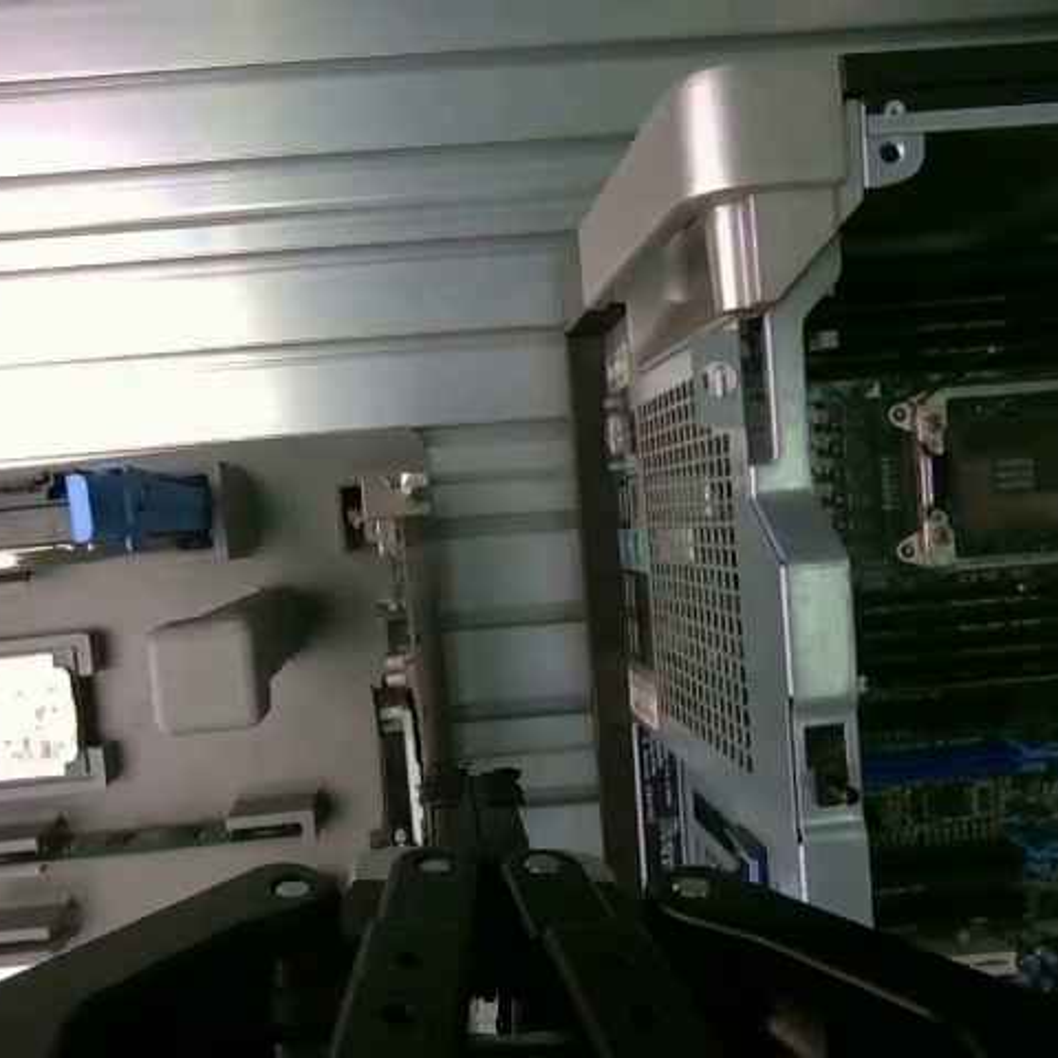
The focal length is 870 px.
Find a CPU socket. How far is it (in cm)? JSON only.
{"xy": [1019, 457], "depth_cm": 35.6}
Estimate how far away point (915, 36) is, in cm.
36.4
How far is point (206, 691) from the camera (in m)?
0.227
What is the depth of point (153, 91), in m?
0.367
